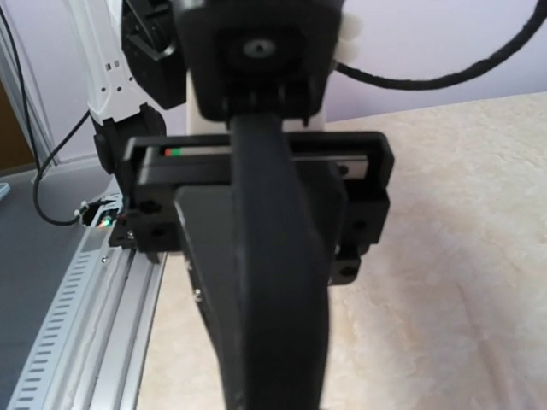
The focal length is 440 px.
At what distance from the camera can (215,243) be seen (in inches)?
5.04

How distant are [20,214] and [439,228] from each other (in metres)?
0.619

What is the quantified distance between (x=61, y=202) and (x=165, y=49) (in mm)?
511

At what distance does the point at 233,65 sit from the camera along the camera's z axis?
0.328 feet

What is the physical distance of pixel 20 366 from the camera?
0.383m

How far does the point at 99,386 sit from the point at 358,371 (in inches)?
8.81

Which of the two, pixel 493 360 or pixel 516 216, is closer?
pixel 493 360

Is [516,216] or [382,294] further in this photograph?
[516,216]

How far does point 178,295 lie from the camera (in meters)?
0.440

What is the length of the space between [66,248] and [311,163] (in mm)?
490

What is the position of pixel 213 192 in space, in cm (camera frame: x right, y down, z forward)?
(-1.7, -0.4, 13.4)

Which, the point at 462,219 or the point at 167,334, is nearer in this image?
the point at 167,334

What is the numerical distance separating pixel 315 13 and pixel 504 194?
1.590 feet

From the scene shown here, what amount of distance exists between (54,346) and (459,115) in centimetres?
66.6

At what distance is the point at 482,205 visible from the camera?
1.560 feet

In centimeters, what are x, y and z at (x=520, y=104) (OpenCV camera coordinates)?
(43.6, -17.4, 68.2)

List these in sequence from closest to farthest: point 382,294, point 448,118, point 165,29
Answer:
point 165,29
point 382,294
point 448,118

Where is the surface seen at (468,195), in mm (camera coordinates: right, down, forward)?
(240, -12, 497)

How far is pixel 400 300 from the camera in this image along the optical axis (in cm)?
38.4

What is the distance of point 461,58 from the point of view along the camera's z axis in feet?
2.374

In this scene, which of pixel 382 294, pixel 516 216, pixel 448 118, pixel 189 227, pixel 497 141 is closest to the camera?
pixel 189 227

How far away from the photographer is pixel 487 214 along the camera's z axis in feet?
1.510

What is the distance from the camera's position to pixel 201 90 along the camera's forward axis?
10.8 centimetres
